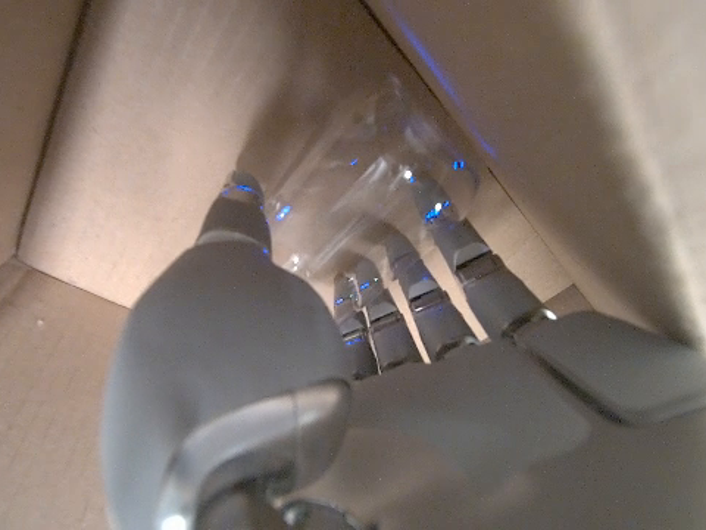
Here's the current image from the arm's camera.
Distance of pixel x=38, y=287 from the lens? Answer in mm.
163
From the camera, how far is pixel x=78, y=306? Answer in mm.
174
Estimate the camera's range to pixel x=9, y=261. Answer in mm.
159
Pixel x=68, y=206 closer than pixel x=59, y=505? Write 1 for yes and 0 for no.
0
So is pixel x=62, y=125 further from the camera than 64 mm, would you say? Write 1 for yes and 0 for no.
1
